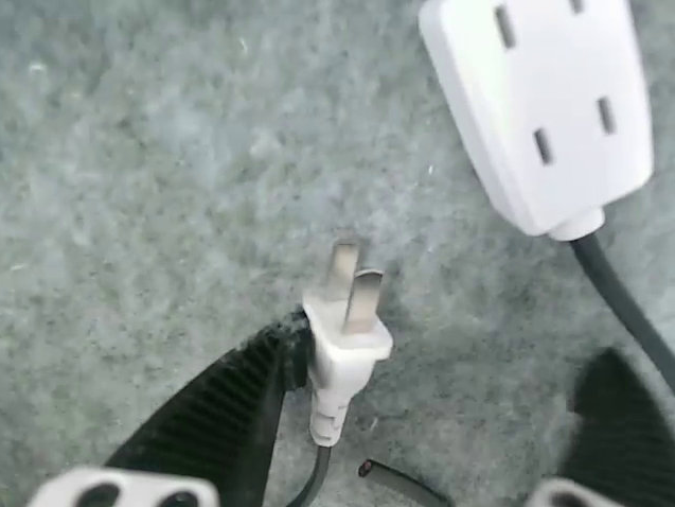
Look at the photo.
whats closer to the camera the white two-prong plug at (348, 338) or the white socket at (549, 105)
The white socket.

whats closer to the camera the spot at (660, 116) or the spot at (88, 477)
The spot at (88, 477).

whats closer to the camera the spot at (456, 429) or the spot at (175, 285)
The spot at (175, 285).

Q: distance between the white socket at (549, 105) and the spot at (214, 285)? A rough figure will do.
3in.

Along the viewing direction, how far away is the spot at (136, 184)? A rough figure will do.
4in.

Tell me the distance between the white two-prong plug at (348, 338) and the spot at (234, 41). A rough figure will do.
3in.

